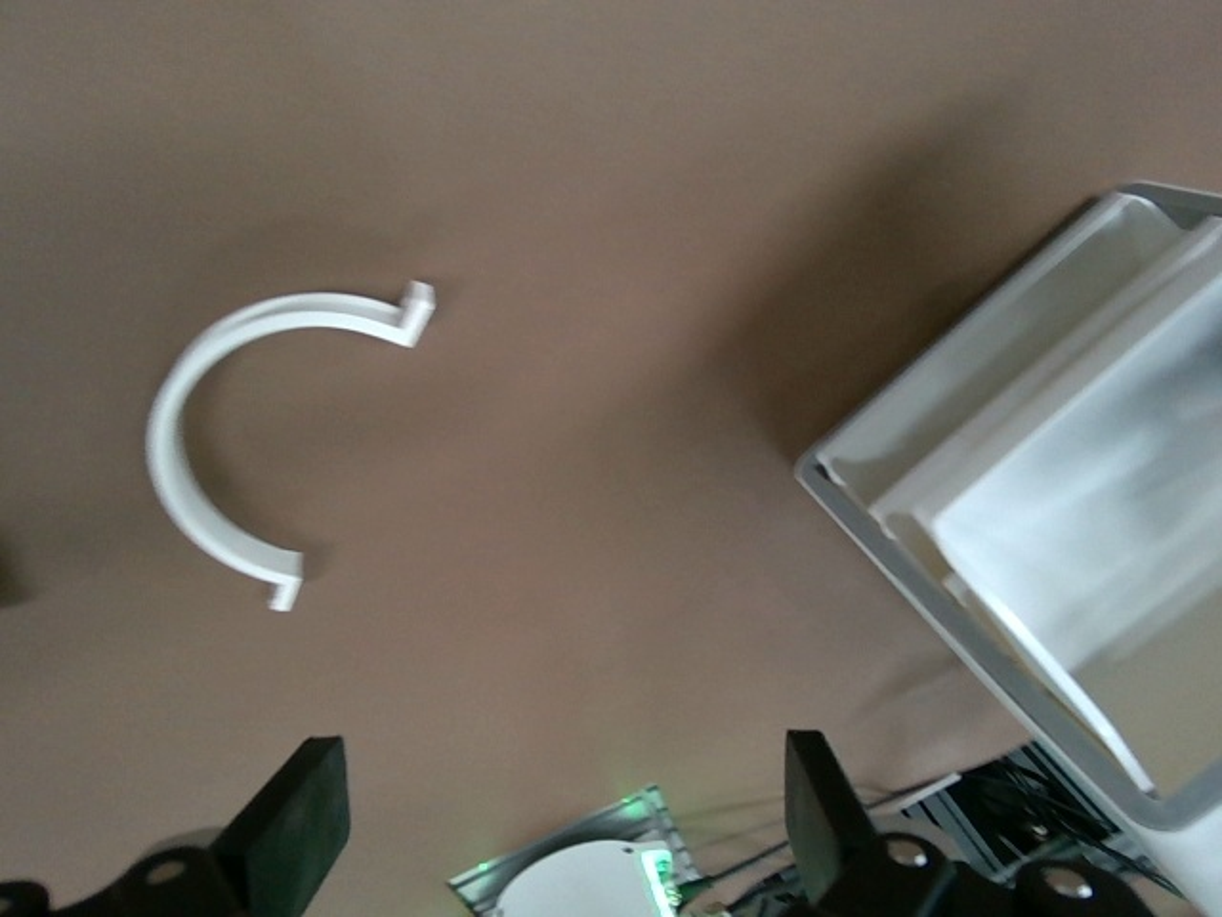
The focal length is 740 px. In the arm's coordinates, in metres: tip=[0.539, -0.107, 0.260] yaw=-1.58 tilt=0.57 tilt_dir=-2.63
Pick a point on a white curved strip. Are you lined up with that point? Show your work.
White curved strip: at (401, 323)
Where the gripper would land: (436, 322)
Offset right in the image ≈ -0.018 m
Offset up in the image ≈ 0.007 m
Image right, in the arm's axes = (cos(yaw), sin(yaw)) = (cos(-1.58), sin(-1.58)) = (-0.009, -1.000)
Image up, in the arm's axes = (-sin(yaw), cos(yaw)) = (1.000, -0.009)
Move = offset right × image right + offset up × image up = -0.018 × (-0.009, -1.000) + 0.007 × (1.000, -0.009) = (0.007, 0.018) m
Goal = tip + move = (0.539, -0.107) + (0.007, 0.018) = (0.546, -0.089) m
Distance to move = √(0.007² + 0.018²) = 0.019 m
Lined up (within 0.02 m)? 0.019 < 0.02, so yes
